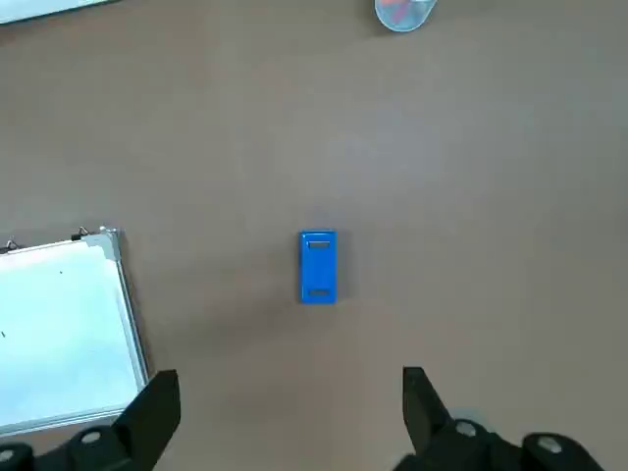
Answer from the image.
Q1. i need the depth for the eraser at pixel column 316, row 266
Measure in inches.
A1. 22 inches

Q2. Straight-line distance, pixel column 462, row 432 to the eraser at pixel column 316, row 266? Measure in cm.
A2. 47 centimeters

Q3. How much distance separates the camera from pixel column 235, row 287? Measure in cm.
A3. 60 centimeters

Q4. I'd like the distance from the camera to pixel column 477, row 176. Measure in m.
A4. 0.57 meters

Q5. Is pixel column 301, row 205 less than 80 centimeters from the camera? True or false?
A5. true

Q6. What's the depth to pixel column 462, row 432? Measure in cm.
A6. 9 centimeters

